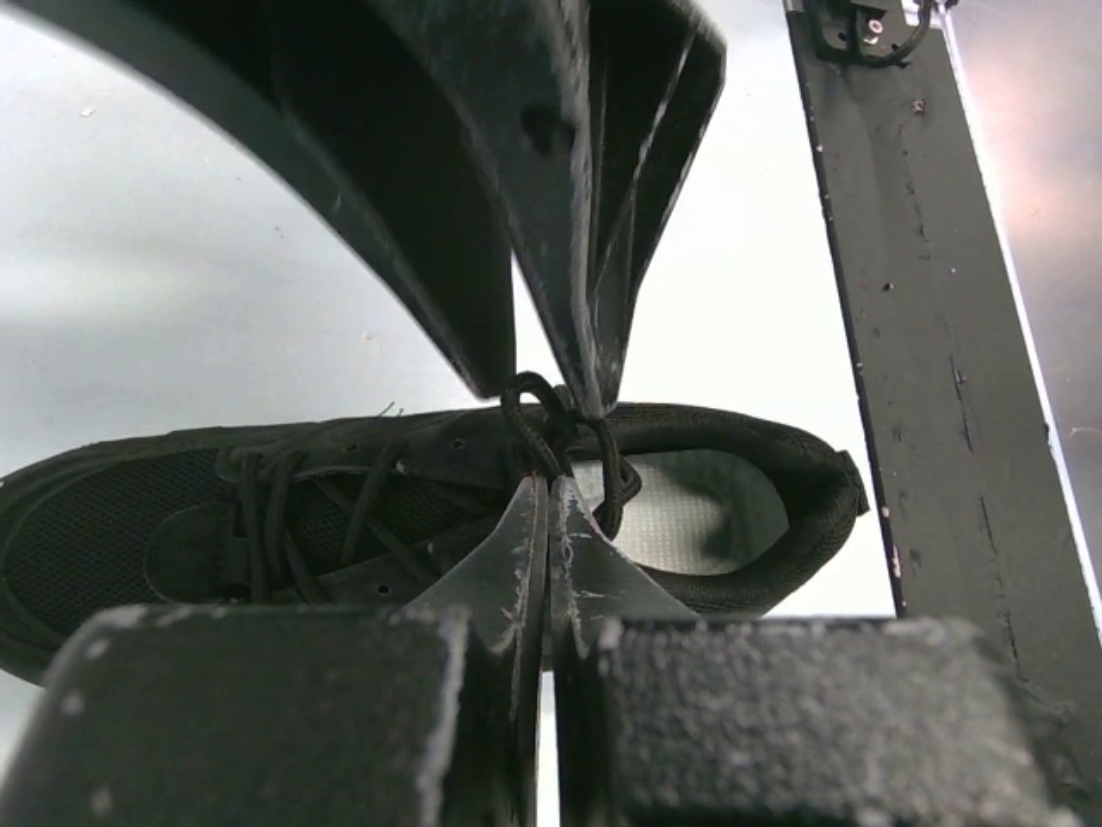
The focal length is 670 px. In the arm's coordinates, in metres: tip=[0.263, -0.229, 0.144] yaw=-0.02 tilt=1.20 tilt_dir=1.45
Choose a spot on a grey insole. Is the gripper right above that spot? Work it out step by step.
Grey insole: pixel (706, 512)
Going straight down, the gripper lands at: (468, 558)
Offset right in the image ≈ 0.083 m
Offset up in the image ≈ 0.015 m
Image right, in the arm's axes = (cos(yaw), sin(yaw)) = (cos(-0.02), sin(-0.02)) = (1.000, -0.020)
Image up, in the arm's axes = (-sin(yaw), cos(yaw)) = (0.020, 1.000)
Move = offset right * image right + offset up * image up = 0.083 * (1.000, -0.020) + 0.015 * (0.020, 1.000) = (0.083, 0.013) m
New position = tip + move = (0.263, -0.229) + (0.083, 0.013) = (0.346, -0.216) m
Distance to move = sqrt(0.083^2 + 0.013^2) = 0.084 m
Lined up (within 0.02 m)? 0.084 >= 0.02, so no
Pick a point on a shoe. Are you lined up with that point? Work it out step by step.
Shoe: pixel (341, 509)
Going straight down, the gripper lands at: (468, 558)
Offset right in the image ≈ -0.046 m
Offset up in the image ≈ 0.004 m
Image right, in the arm's axes = (cos(yaw), sin(yaw)) = (cos(-0.02), sin(-0.02)) = (1.000, -0.020)
Image up, in the arm's axes = (-sin(yaw), cos(yaw)) = (0.020, 1.000)
Move = offset right * image right + offset up * image up = -0.046 * (1.000, -0.020) + 0.004 * (0.020, 1.000) = (-0.046, 0.005) m
New position = tip + move = (0.263, -0.229) + (-0.046, 0.005) = (0.217, -0.224) m
Distance to move = sqrt((-0.046)^2 + 0.005^2) = 0.046 m
Lined up (within 0.02 m)? 0.046 >= 0.02, so no
